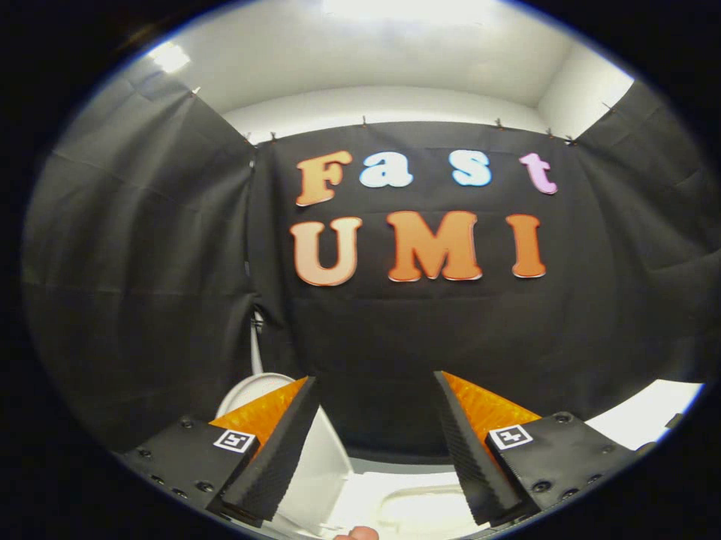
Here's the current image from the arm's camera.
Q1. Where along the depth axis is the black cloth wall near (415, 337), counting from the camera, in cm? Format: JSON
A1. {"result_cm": 93.9}

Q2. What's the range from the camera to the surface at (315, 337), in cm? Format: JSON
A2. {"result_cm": 107.3}

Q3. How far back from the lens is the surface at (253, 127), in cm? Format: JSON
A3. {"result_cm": 151.7}

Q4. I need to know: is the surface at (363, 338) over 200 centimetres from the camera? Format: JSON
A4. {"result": false}

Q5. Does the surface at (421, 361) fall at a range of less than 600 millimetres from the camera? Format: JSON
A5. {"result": false}

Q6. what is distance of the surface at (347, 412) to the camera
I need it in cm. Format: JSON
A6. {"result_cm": 101.2}

